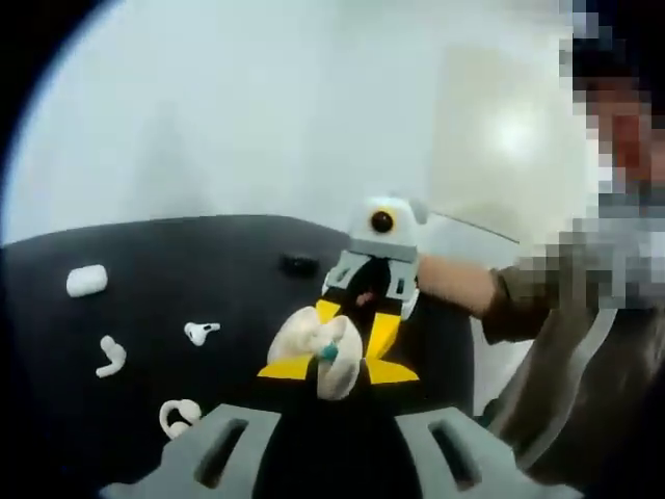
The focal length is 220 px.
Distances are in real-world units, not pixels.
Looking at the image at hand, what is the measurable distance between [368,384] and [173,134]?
64.7 centimetres

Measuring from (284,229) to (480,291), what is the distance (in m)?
0.508

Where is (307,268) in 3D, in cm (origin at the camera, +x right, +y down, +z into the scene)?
(-4.9, 2.0, 32.9)

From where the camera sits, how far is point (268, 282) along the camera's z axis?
0.883 feet

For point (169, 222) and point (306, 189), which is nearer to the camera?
point (169, 222)

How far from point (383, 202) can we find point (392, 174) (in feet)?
1.711

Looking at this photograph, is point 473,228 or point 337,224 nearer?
point 473,228

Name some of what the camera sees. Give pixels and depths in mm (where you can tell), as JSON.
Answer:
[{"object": "hooked earphone", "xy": [179, 415]}, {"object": "curved earphone", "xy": [117, 357]}, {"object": "black desk", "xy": [125, 250]}, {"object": "closed case", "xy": [86, 280]}, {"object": "stemmed earphone", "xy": [200, 333], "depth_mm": 131}]

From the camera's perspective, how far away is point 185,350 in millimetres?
121

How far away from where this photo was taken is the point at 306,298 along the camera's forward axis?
0.252 metres

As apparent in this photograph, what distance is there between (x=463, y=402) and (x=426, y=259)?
228 mm

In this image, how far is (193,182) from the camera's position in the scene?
502mm

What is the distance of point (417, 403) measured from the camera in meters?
0.061

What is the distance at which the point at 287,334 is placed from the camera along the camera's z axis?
0.140m

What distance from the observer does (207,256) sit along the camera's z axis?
29.6cm

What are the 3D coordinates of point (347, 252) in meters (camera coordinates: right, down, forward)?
(0.009, -0.004, 0.255)

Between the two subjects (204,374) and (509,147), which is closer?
(204,374)

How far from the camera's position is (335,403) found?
0.376ft
